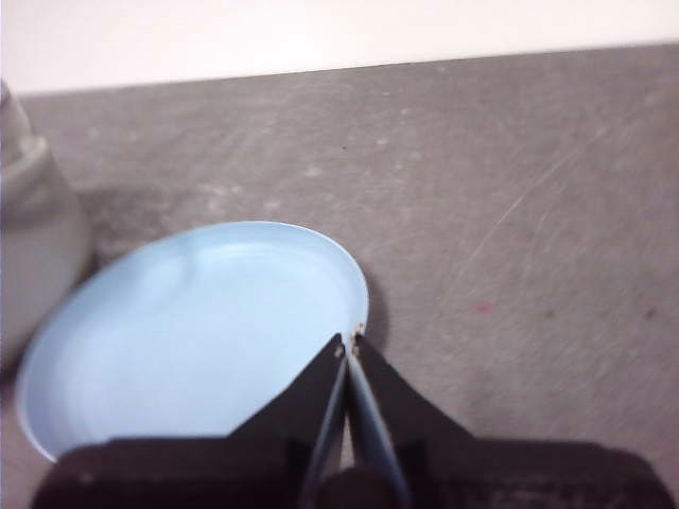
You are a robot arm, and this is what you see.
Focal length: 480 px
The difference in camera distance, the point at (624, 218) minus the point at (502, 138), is -13 cm.
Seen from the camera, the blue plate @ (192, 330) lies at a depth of 31 cm.
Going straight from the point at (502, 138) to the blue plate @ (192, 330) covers 34 cm.
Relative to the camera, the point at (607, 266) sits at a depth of 30 cm.
